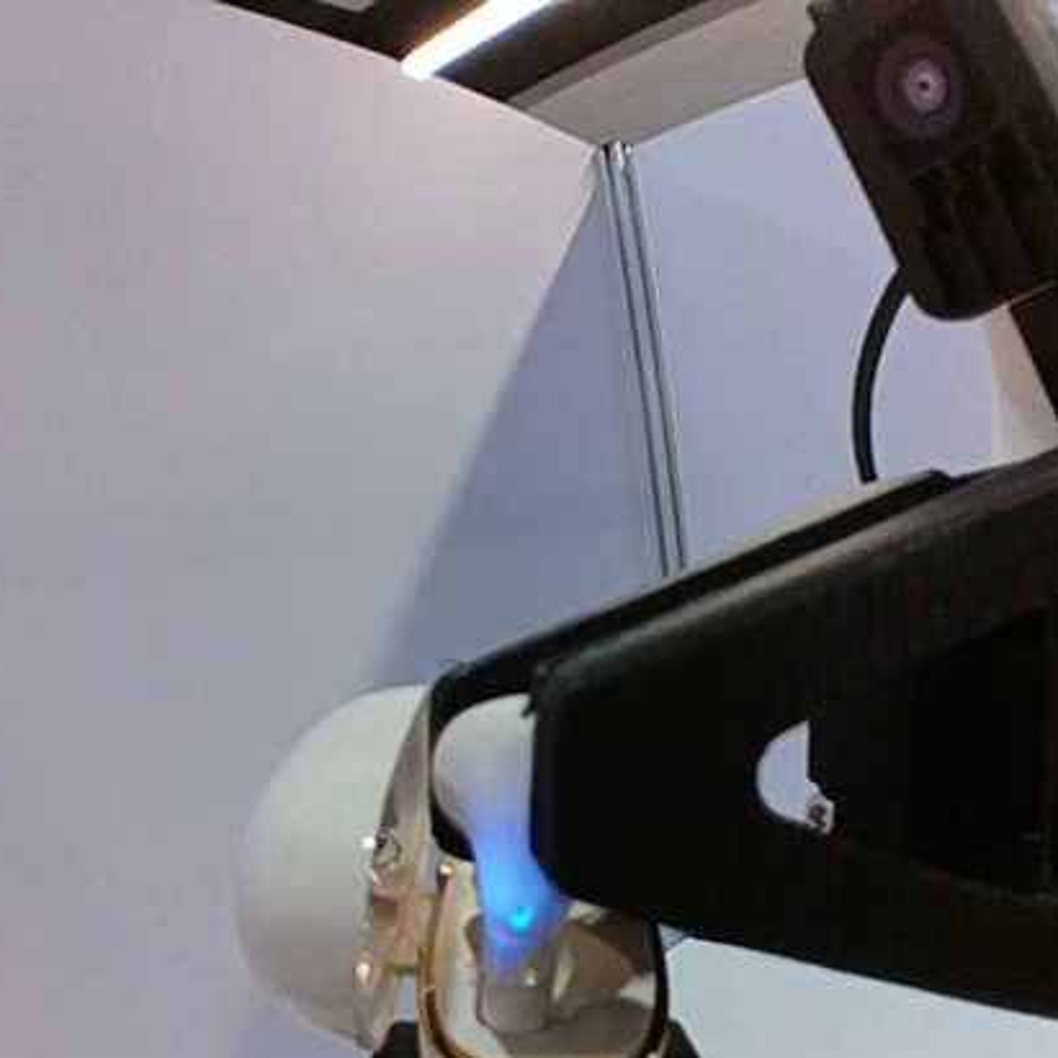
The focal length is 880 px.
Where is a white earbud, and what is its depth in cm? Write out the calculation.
Pixel: (482, 752)
Edges: (474, 709), (536, 1027)
Apparent size = sqrt((536 - 474)^2 + (1027 - 709)^2) = 324 px
Physical size: about 2.7 cm
Depth = focal length * physical size / apparent size = 880 * 2.7 / 324 = 7.3 cm
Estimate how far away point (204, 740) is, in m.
0.568
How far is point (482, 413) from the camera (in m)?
0.784
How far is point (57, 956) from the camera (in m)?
0.474
